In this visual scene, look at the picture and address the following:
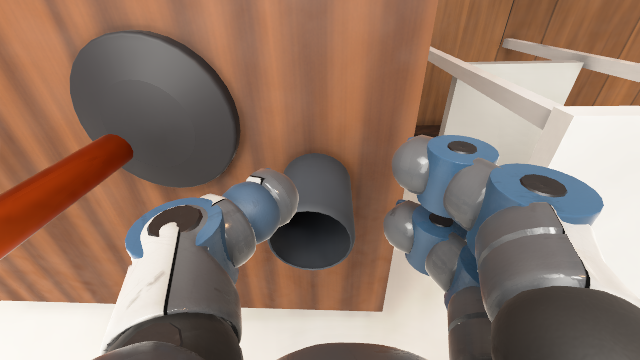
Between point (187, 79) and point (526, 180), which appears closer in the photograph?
point (526, 180)

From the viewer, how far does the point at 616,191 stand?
0.31m

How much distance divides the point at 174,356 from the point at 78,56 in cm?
25.1

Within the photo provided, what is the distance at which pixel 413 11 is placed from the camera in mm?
184

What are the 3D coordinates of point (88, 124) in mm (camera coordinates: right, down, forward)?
(-195, -47, 225)

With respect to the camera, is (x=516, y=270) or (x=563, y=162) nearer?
(x=516, y=270)

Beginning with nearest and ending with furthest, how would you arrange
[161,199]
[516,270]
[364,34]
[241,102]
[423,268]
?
[516,270]
[423,268]
[364,34]
[241,102]
[161,199]

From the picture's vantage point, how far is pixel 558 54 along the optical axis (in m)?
0.66

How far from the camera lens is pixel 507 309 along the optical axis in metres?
0.05

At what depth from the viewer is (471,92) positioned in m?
0.62

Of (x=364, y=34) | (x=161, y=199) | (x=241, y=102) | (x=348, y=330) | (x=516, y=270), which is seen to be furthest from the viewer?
(x=348, y=330)

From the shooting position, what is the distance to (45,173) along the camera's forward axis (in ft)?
0.45

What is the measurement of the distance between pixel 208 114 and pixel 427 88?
0.93 m

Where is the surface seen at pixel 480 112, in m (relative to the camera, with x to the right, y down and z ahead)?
(0.389, -0.164, 0.650)

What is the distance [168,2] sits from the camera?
0.19 m

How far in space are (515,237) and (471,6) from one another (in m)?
1.03

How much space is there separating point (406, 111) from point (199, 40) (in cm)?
17.0

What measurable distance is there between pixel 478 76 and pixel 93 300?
0.71 m

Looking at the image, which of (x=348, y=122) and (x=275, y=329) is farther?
(x=275, y=329)

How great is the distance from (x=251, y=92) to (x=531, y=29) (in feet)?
3.42

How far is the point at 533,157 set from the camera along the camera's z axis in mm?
323

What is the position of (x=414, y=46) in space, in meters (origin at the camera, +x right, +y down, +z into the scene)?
(0.069, -0.098, 0.196)

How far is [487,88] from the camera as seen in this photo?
434mm
